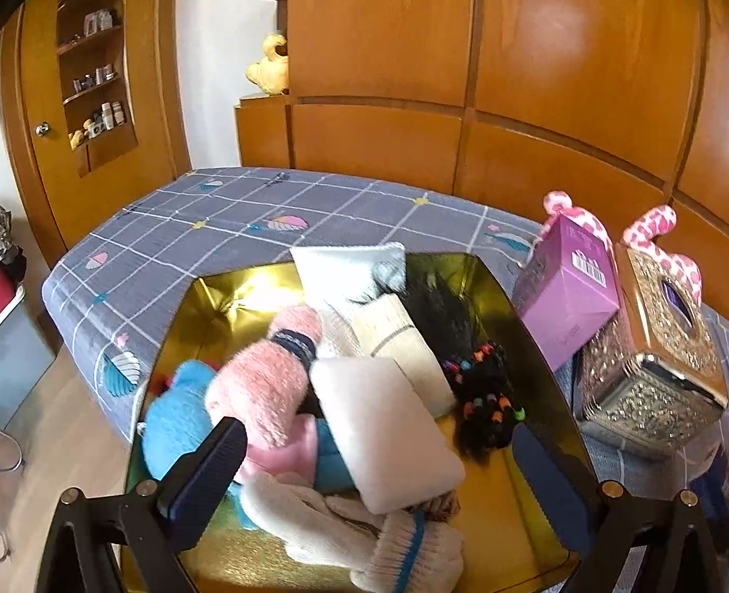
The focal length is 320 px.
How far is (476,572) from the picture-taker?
0.13 meters

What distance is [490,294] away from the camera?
0.27 m

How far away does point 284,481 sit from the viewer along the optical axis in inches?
5.89

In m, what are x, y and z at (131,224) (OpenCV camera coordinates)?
(-0.482, -0.161, 0.518)

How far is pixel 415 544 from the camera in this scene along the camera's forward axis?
0.12m

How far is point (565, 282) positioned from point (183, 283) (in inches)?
15.85

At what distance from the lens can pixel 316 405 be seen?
0.19m

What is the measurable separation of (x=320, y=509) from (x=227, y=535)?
0.271ft

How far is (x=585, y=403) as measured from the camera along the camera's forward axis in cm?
18.4

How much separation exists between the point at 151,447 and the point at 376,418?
13.2 centimetres

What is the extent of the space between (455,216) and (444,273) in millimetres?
205

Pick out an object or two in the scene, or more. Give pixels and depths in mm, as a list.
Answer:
- gold box [215,296]: 289 mm

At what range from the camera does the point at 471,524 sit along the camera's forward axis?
0.16 meters

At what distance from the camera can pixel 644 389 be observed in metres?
0.14

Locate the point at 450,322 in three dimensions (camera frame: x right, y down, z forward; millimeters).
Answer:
(67, 20, 242)

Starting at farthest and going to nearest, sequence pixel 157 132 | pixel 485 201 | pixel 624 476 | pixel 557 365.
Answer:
1. pixel 157 132
2. pixel 485 201
3. pixel 557 365
4. pixel 624 476

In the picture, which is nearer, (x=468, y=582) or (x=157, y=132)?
(x=468, y=582)

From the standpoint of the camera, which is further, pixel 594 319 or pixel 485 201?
pixel 485 201
